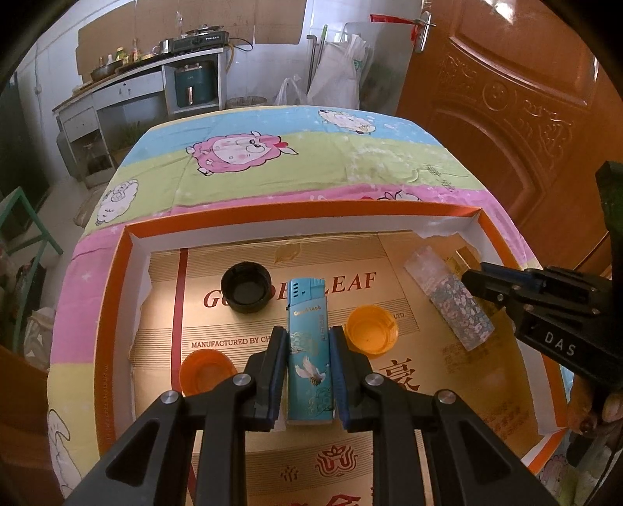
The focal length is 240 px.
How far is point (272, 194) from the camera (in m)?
0.202
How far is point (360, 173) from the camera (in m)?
0.238
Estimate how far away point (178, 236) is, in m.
0.145
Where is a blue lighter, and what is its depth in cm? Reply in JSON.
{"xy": [310, 394], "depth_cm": 9.9}
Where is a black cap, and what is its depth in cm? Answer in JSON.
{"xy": [245, 283], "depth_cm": 13.8}
